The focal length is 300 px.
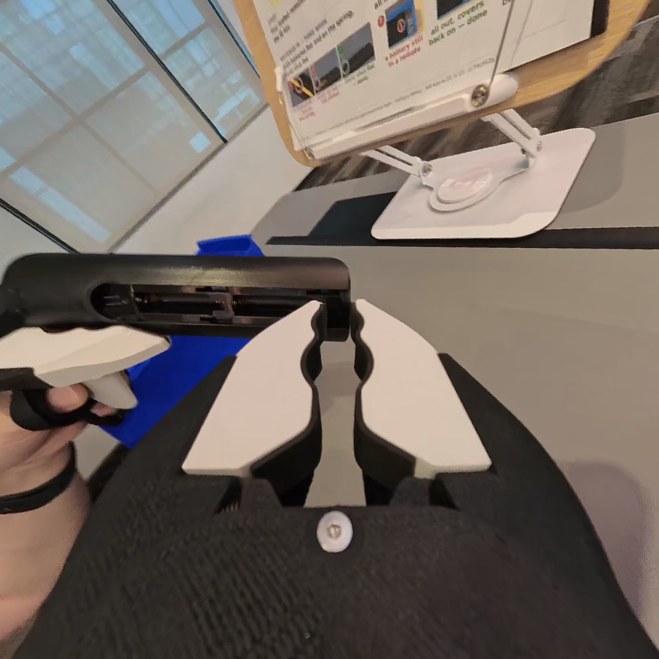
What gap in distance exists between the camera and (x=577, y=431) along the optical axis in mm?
176

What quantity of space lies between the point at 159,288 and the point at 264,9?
1.080 ft

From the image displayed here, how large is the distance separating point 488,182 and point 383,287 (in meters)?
0.170

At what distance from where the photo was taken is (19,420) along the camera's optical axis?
0.166 metres

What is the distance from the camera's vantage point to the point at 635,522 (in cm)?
14.5

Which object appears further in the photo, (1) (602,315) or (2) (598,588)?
(1) (602,315)

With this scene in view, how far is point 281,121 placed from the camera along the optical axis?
36.4 cm

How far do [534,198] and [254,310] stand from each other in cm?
30.8

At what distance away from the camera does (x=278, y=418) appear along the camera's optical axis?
0.250ft

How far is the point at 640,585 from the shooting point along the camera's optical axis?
135 mm

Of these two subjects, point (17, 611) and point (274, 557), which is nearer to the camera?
point (274, 557)

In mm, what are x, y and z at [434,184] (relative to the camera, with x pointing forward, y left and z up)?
(403, -145, 200)

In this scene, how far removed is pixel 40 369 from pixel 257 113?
351.4 centimetres

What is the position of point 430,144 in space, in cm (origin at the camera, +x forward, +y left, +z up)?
(213.2, -74.2, 135.1)

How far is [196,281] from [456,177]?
1.194ft

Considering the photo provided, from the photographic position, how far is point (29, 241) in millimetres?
2147

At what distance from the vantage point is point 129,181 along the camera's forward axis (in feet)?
7.934

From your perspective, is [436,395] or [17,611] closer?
[436,395]

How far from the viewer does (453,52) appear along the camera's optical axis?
0.198 metres

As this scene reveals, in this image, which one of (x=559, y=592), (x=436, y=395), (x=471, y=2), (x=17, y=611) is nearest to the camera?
(x=559, y=592)

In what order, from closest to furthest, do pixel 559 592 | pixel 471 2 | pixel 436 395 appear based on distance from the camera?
pixel 559 592, pixel 436 395, pixel 471 2

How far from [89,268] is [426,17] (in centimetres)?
26.5

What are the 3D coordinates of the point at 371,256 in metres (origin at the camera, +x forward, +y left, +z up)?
(0.403, -0.058, 0.099)
